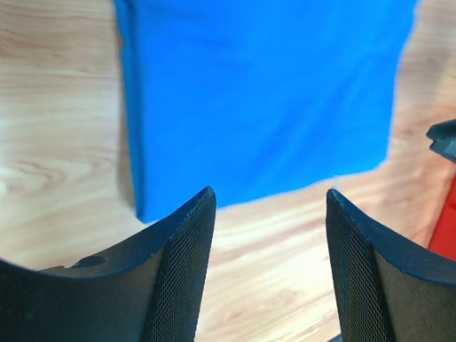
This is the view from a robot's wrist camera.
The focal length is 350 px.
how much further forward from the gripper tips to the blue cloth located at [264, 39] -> about 12.2 centimeters
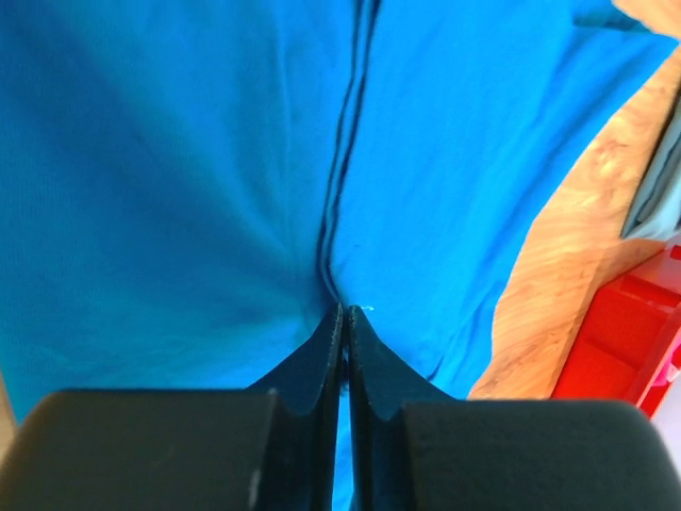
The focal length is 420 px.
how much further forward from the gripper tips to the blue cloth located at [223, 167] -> about 1.2 centimeters
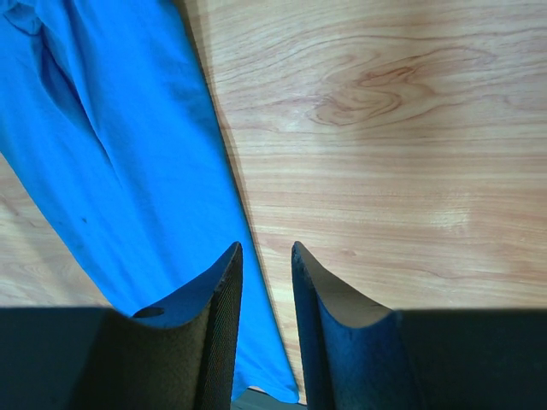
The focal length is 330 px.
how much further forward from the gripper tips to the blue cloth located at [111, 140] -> about 9.4 centimeters
